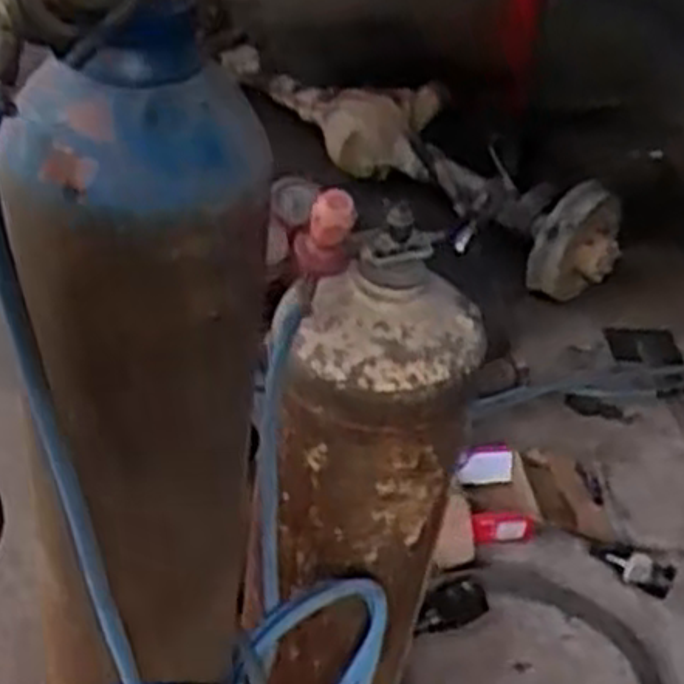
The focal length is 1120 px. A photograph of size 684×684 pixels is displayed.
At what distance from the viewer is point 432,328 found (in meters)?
1.227

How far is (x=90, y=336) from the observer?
34.31 inches

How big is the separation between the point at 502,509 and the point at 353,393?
99.8cm

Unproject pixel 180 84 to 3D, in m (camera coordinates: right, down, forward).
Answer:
(-0.117, -0.186, 0.816)

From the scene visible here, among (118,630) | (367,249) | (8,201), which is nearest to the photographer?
(8,201)

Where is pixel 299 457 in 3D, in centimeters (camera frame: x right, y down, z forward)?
(-4.9, 13.2, 128.2)

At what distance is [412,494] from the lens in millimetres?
1312

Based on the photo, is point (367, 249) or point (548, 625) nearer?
point (367, 249)

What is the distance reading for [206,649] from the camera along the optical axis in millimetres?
1098

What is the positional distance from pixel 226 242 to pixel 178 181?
0.192ft

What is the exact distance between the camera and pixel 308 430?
1277 millimetres

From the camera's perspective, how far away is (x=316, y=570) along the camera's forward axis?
1.380 metres

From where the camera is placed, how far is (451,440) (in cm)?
125.9

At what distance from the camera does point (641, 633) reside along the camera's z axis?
1.988 metres

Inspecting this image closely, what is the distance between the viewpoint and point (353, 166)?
2761 millimetres

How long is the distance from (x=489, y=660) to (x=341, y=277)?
96.7cm

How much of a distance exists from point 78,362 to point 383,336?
16.19 inches

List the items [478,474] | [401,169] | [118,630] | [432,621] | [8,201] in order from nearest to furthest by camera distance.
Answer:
1. [8,201]
2. [118,630]
3. [432,621]
4. [478,474]
5. [401,169]

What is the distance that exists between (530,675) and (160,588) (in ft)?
3.484

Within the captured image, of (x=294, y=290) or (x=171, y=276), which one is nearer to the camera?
(x=171, y=276)

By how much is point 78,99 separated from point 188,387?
0.766 feet

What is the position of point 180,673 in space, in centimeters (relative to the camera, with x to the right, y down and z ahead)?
(-16.8, 34.6, 114.7)

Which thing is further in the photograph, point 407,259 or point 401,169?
point 401,169
